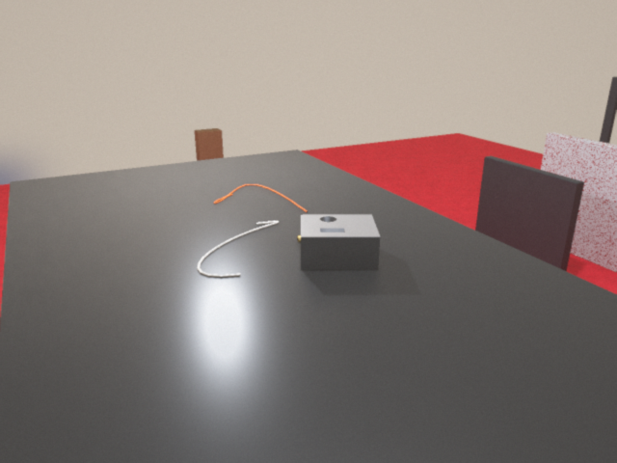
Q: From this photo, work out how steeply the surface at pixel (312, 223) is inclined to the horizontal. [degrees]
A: about 0°
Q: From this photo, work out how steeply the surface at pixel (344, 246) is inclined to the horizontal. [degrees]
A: about 90°
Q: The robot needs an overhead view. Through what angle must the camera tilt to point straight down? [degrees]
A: about 68°
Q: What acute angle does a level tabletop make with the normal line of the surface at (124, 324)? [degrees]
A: about 90°
